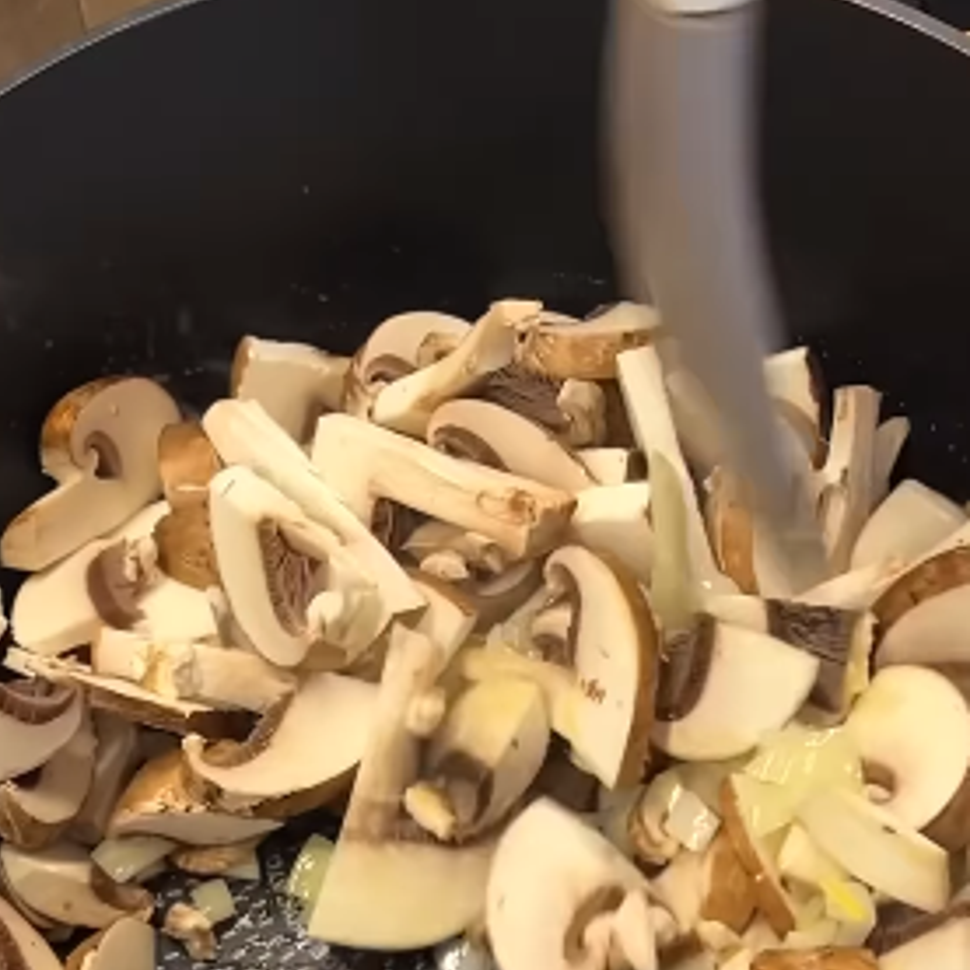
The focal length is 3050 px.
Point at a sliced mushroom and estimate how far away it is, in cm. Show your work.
Position in the image: (386, 838)
Endpoints: (393, 950), (404, 628)
Apparent size = √((404 − 393)² + (950 − 628)²) = 322 px
True size ≈ 6.0 cm
Depth = focal length × true size / apparent size = 3050 × 6.0 / 322 = 56.8 cm
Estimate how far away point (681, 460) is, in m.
0.598
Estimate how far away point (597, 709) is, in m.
0.570
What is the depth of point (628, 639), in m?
0.567
